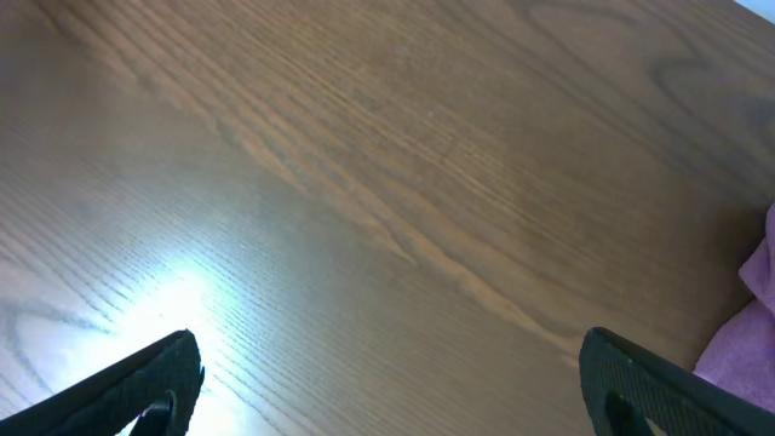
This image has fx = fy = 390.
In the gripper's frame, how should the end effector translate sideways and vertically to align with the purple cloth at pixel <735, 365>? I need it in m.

Move the gripper 0.279 m to the right and 0.165 m down.

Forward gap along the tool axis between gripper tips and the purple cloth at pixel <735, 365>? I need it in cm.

Looks like 16.3 cm.

